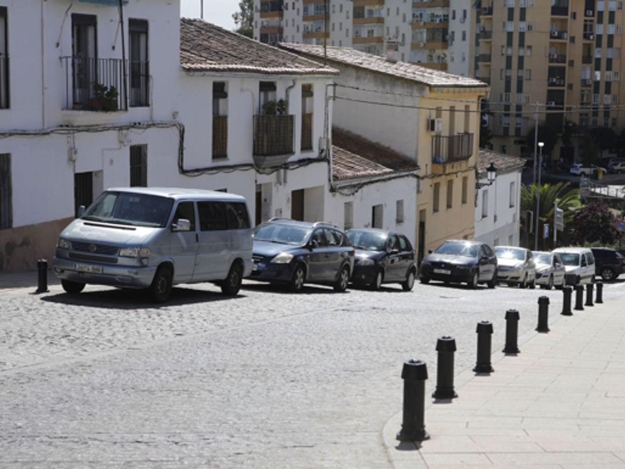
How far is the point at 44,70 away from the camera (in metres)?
22.9

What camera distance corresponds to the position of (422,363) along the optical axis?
8717mm

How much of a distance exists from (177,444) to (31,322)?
6.72m

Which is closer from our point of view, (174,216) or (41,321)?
(41,321)

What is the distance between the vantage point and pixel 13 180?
870 inches

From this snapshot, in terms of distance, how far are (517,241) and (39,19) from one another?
40.9m

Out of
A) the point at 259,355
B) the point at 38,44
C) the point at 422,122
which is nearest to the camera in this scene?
the point at 259,355

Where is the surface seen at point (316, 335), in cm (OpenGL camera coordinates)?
(6, -141, -1549)

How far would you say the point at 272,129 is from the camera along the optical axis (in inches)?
1251

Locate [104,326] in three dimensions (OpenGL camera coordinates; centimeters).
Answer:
(-278, -123, -1478)

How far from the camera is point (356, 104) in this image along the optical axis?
43.3 m

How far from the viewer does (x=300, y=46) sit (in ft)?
147

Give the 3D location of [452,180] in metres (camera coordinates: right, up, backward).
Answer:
(5.92, 2.30, -46.88)

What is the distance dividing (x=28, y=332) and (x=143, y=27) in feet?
46.4

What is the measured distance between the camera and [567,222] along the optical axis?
71609mm

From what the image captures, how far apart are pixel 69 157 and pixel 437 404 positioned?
15.0 m

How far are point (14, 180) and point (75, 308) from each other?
6.65m

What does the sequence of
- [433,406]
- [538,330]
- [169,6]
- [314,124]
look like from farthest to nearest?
[314,124]
[169,6]
[538,330]
[433,406]

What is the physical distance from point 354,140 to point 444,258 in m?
11.6

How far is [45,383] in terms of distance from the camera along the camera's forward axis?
11022 millimetres

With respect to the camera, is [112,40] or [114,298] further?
[112,40]

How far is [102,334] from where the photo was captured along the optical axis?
14.2m

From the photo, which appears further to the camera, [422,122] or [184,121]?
[422,122]
